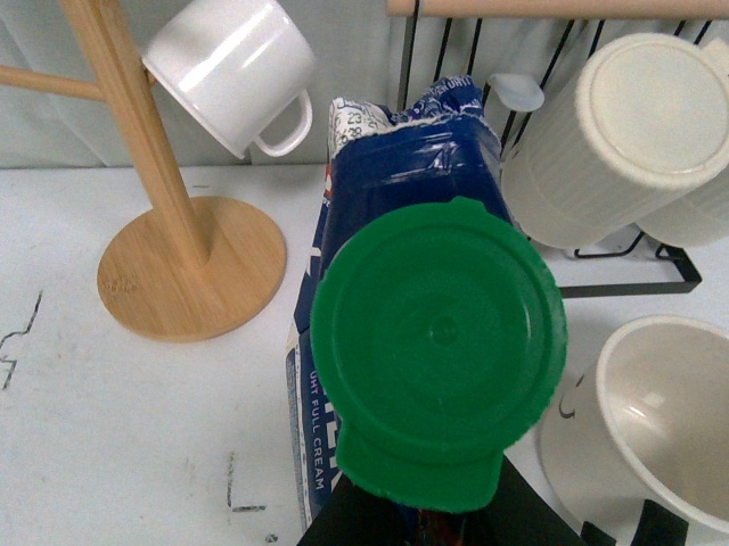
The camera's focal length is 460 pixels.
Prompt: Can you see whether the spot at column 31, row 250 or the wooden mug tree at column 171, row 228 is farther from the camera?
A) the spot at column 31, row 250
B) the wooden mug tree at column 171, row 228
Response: A) the spot at column 31, row 250

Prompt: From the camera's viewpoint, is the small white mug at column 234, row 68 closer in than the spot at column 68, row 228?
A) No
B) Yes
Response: B) Yes

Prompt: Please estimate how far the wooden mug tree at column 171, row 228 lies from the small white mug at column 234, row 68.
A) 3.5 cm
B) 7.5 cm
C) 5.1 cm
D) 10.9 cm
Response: D) 10.9 cm

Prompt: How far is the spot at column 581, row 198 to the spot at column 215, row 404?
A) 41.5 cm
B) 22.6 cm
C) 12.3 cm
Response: B) 22.6 cm

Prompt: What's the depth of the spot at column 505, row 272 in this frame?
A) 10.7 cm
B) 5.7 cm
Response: B) 5.7 cm

